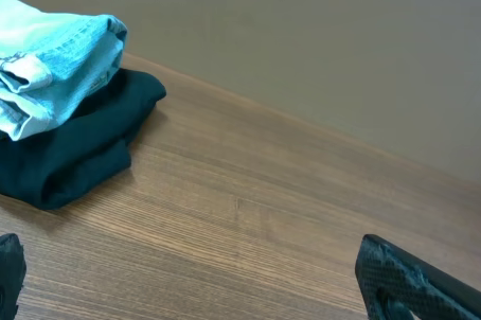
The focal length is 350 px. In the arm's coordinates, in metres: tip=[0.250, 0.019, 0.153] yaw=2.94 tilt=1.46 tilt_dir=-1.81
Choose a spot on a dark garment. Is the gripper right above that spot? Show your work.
Dark garment: at (42, 170)
Spot straight below the gripper: below the picture
Offset right in the picture: about -0.079 m
Offset up in the picture: about 0.145 m
Picture right, in the arm's axes = (cos(yaw), sin(yaw)) = (cos(2.94), sin(2.94)) = (-0.980, 0.200)
Picture up, in the arm's axes = (-sin(yaw), cos(yaw)) = (-0.200, -0.980)
Move = offset right * picture right + offset up * picture up = -0.079 * (-0.980, 0.200) + 0.145 * (-0.200, -0.980) = (0.048, -0.158) m
Target = tip + move = (0.250, 0.019) + (0.048, -0.158) = (0.298, -0.139) m
Distance to move = sqrt(0.048^2 + (-0.158)^2) = 0.165 m
Lined up (within 0.02 m)? 0.165 >= 0.02, so no
